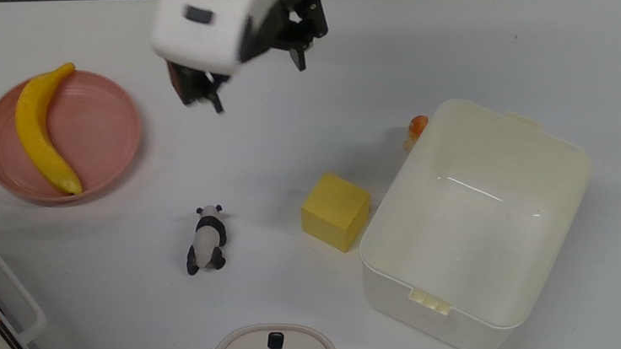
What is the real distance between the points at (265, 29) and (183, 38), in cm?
9.0
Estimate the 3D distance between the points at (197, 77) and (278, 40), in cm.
8.6
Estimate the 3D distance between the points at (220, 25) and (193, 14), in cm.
2.1
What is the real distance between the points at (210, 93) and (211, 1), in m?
0.165
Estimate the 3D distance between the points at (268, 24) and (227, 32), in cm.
7.8
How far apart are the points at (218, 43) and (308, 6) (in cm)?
14.8
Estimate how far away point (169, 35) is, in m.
0.540
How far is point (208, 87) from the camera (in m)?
0.685
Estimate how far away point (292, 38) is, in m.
0.685
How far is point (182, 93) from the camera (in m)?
0.672
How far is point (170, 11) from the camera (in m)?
0.539
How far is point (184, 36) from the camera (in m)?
0.538
